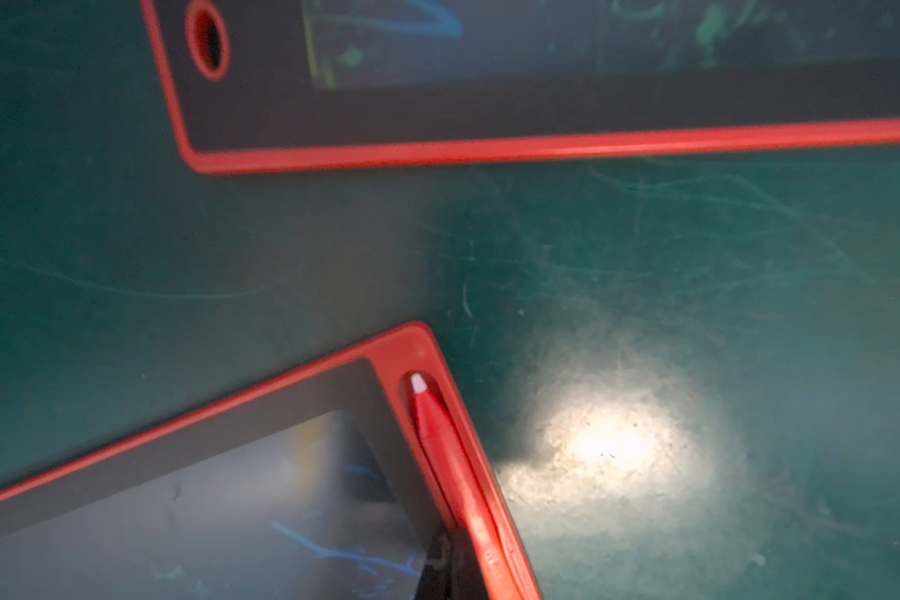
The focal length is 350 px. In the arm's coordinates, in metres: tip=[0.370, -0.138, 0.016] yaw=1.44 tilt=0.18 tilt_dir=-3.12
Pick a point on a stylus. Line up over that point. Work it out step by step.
Stylus: at (438, 435)
Going straight down, the gripper lands at: (451, 527)
Error right in the picture: about -0.003 m
Error up in the picture: about 0.030 m
Picture right, in the arm's axes = (cos(yaw), sin(yaw)) = (cos(1.44), sin(1.44)) = (0.130, 0.991)
Picture up, in the arm's axes = (-sin(yaw), cos(yaw)) = (-0.991, 0.130)
Move = error right * picture right + error up * picture up = -0.003 * (0.130, 0.991) + 0.030 * (-0.991, 0.130) = (-0.030, 0.001) m
New position = tip + move = (0.370, -0.138) + (-0.030, 0.001) = (0.340, -0.137) m
Distance to move = sqrt((-0.030)^2 + 0.001^2) = 0.030 m
Lined up before moving (within 0.02 m)? 0.030 >= 0.02, so no
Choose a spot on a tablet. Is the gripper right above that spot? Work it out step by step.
Tablet: at (299, 83)
Going straight down, the gripper lands at: (451, 527)
Error right in the picture: about -0.028 m
Error up in the picture: about 0.100 m
Picture right, in the arm's axes = (cos(yaw), sin(yaw)) = (cos(1.44), sin(1.44)) = (0.130, 0.991)
Picture up, in the arm's axes = (-sin(yaw), cos(yaw)) = (-0.991, 0.130)
Move = error right * picture right + error up * picture up = -0.028 * (0.130, 0.991) + 0.100 * (-0.991, 0.130) = (-0.103, -0.015) m
New position = tip + move = (0.370, -0.138) + (-0.103, -0.015) = (0.267, -0.153) m
Distance to move = sqrt((-0.103)^2 + (-0.015)^2) = 0.104 m
Lined up (within 0.02 m)? 0.104 >= 0.02, so no
